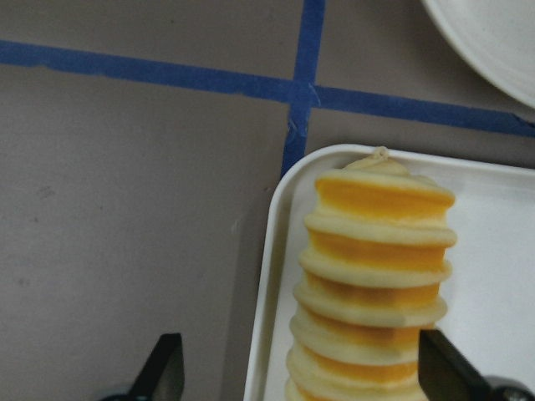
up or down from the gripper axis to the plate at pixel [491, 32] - up
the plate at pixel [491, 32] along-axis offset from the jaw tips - 3cm
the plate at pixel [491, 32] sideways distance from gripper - right 9cm
